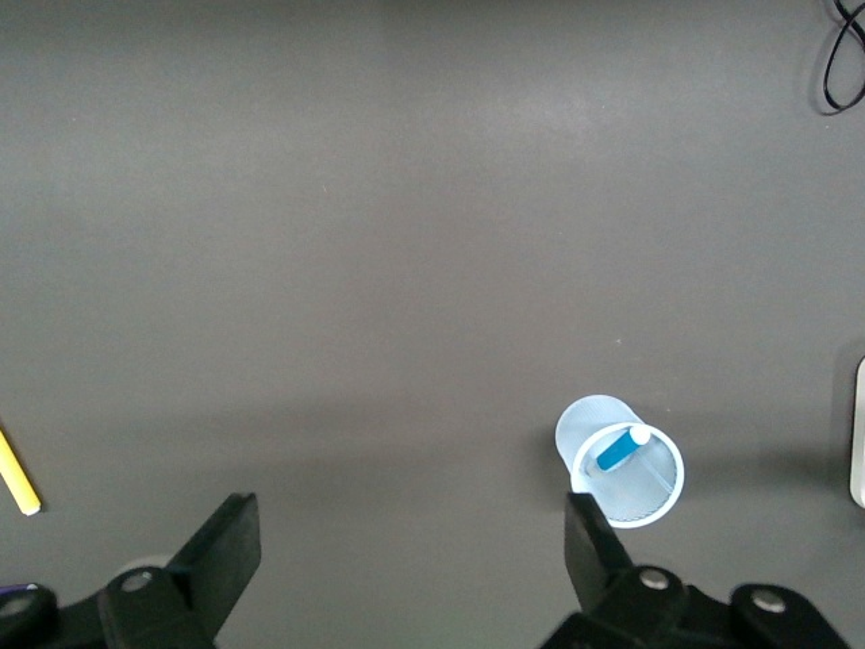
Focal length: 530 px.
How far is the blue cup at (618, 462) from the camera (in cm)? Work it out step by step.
Actual size ≈ 12.5 cm
Edge pixels: (563, 412), (670, 508)
Size in pixels = sqrt((670 - 563)^2 + (508 - 412)^2) = 144 px
Depth = focal length * actual size / size in pixels = 530 * 12.5 / 144 = 46.0 cm
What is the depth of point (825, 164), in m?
0.463
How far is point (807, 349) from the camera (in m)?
0.493
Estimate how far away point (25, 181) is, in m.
0.490
